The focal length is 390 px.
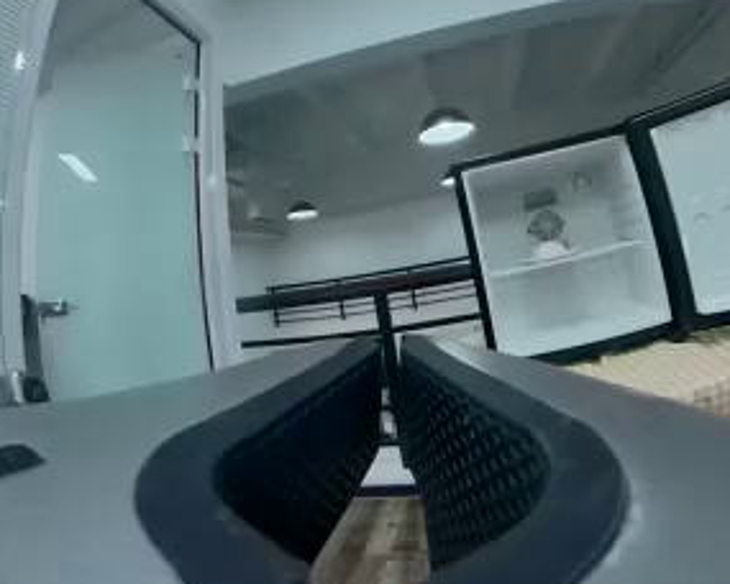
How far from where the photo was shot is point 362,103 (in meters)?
3.64

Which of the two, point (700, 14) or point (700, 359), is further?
point (700, 14)

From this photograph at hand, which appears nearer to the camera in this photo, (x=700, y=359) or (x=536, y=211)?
(x=700, y=359)

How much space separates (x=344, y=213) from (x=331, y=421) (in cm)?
405.8

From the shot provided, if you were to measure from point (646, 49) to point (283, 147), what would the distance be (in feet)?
13.72

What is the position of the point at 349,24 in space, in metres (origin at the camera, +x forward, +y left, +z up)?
(1.693, 0.098, 1.378)

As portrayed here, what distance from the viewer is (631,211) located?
756 millimetres

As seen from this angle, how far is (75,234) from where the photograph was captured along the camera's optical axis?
129.0 centimetres

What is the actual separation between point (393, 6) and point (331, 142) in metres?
2.30

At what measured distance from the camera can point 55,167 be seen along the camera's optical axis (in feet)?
3.84

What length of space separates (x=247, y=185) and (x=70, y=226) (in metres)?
3.17

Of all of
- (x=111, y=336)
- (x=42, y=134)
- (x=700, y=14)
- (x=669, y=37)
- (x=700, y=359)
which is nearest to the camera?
(x=700, y=359)

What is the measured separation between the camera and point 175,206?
67.15 inches

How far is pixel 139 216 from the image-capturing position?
1.54m

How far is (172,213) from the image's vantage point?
169.6 cm

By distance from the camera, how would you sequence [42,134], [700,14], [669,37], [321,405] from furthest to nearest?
[669,37], [700,14], [42,134], [321,405]

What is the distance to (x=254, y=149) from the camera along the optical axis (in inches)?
154.69

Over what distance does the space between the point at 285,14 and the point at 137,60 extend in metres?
0.90

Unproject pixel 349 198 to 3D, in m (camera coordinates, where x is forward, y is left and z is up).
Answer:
(4.028, 0.169, 0.969)

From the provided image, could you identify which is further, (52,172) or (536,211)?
(52,172)

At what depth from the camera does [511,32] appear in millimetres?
1634

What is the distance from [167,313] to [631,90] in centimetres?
473.1

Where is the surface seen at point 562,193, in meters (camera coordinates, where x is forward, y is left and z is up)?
(0.926, -0.519, 0.233)
